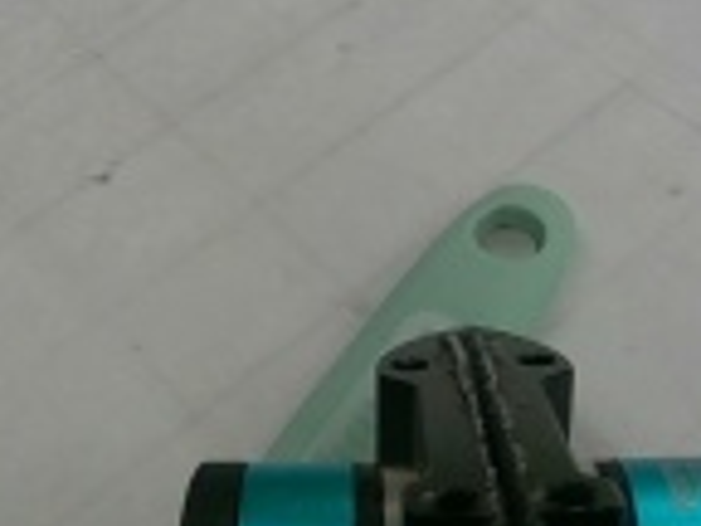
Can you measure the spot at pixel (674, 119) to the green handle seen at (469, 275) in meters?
approximately 0.036 m
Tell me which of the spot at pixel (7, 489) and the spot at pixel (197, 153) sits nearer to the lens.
the spot at pixel (7, 489)
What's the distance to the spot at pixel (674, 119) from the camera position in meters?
approximately 0.139 m
